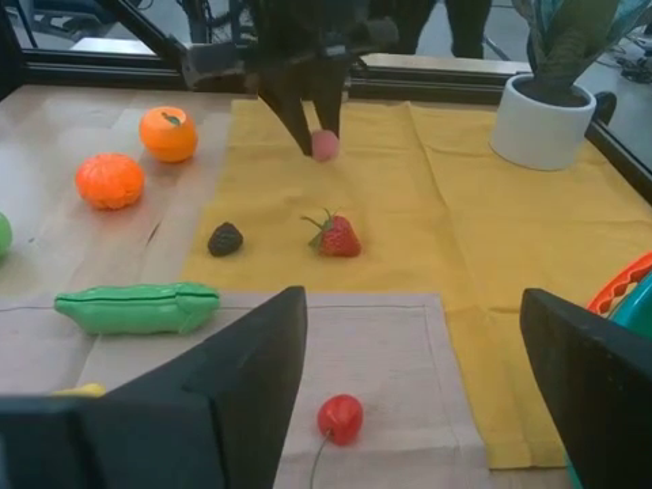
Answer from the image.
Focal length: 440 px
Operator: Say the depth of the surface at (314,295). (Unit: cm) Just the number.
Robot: 32.6
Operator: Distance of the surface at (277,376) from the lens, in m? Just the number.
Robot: 0.090
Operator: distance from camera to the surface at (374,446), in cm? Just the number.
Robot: 24.3
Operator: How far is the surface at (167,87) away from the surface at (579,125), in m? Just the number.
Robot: 0.495
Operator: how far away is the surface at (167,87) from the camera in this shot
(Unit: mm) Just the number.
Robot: 584
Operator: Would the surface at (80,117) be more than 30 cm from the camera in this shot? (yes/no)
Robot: yes
